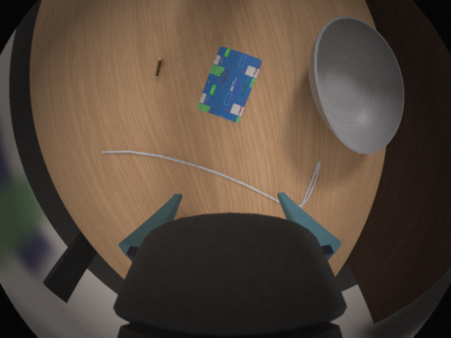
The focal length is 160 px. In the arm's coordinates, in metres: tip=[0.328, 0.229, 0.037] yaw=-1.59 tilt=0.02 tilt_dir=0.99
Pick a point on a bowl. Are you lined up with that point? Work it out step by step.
Bowl: at (356, 84)
Where the gripper would land: (230, 154)
Offset right in the picture ≈ 0.185 m
Offset up in the picture ≈ 0.115 m
Picture right, in the arm's axes = (cos(yaw), sin(yaw)) = (cos(-1.59), sin(-1.59)) = (-0.019, -1.000)
Picture up, in the arm's axes = (-sin(yaw), cos(yaw)) = (1.000, -0.019)
Move = offset right × picture right + offset up × picture up = 0.185 × (-0.019, -1.000) + 0.115 × (1.000, -0.019) = (0.111, -0.187) m
Target = tip + move = (0.328, 0.229) + (0.111, -0.187) = (0.439, 0.042) m
Length of the move = √(0.111² + (-0.187)²) = 0.217 m
Lined up (within 0.02 m)? 0.217 ≥ 0.02, so no
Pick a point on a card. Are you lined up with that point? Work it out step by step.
Card: at (229, 84)
Where the gripper would land: (230, 154)
Offset right in the picture ≈ -0.001 m
Offset up in the picture ≈ 0.089 m
Picture right, in the arm's axes = (cos(yaw), sin(yaw)) = (cos(-1.59), sin(-1.59)) = (-0.019, -1.000)
Picture up, in the arm's axes = (-sin(yaw), cos(yaw)) = (1.000, -0.019)
Move = offset right × picture right + offset up × picture up = -0.001 × (-0.019, -1.000) + 0.089 × (1.000, -0.019) = (0.089, -0.001) m
Target = tip + move = (0.328, 0.229) + (0.089, -0.001) = (0.417, 0.228) m
Length of the move = √(0.089² + (-0.001)²) = 0.089 m
Lined up (within 0.02 m)? 0.089 ≥ 0.02, so no
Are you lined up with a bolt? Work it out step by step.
Bolt: at (158, 66)
Where the gripper would land: (230, 154)
Offset right in the picture ≈ -0.087 m
Offset up in the picture ≈ 0.120 m
Picture right, in the arm's axes = (cos(yaw), sin(yaw)) = (cos(-1.59), sin(-1.59)) = (-0.019, -1.000)
Picture up, in the arm's axes = (-sin(yaw), cos(yaw)) = (1.000, -0.019)
Move = offset right × picture right + offset up × picture up = -0.087 × (-0.019, -1.000) + 0.120 × (1.000, -0.019) = (0.122, 0.085) m
Target = tip + move = (0.328, 0.229) + (0.122, 0.085) = (0.450, 0.314) m
Length of the move = √(0.122² + 0.085²) = 0.149 m
Lined up (within 0.02 m)? 0.149 ≥ 0.02, so no
